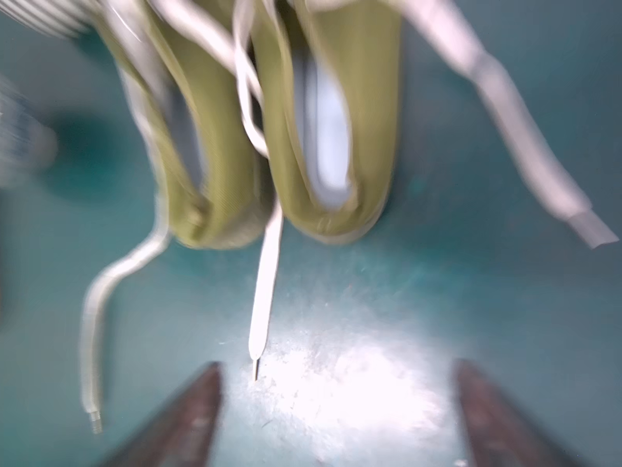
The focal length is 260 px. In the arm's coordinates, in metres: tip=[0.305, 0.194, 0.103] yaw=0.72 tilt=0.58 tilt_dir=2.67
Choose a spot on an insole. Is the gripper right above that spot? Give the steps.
Insole: pixel (323, 123)
Going straight down, the gripper lands at: (365, 313)
Error right in the picture ≈ -0.026 m
Error up in the picture ≈ 0.124 m
Picture right, in the arm's axes = (cos(yaw), sin(yaw)) = (cos(0.72), sin(0.72)) = (0.752, 0.659)
Picture up, in the arm's axes = (-sin(yaw), cos(yaw)) = (-0.659, 0.752)
Move = error right × picture right + error up × picture up = -0.026 × (0.752, 0.659) + 0.124 × (-0.659, 0.752) = (-0.101, 0.076) m
Goal = tip + move = (0.305, 0.194) + (-0.101, 0.076) = (0.204, 0.270) m
Length of the move = √((-0.101)² + 0.076²) = 0.126 m
Lined up (within 0.02 m)? 0.126 ≥ 0.02, so no
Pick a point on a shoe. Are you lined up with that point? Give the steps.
Shoe: pixel (214, 197)
Going straight down, the gripper lands at: (365, 313)
Error right in the picture ≈ -0.091 m
Error up in the picture ≈ 0.074 m
Picture right, in the arm's axes = (cos(yaw), sin(yaw)) = (cos(0.72), sin(0.72)) = (0.752, 0.659)
Picture up, in the arm's axes = (-sin(yaw), cos(yaw)) = (-0.659, 0.752)
Move = error right × picture right + error up × picture up = -0.091 × (0.752, 0.659) + 0.074 × (-0.659, 0.752) = (-0.117, -0.004) m
Goal = tip + move = (0.305, 0.194) + (-0.117, -0.004) = (0.188, 0.190) m
Length of the move = √((-0.117)² + (-0.004)²) = 0.117 m
Lined up (within 0.02 m)? 0.117 ≥ 0.02, so no
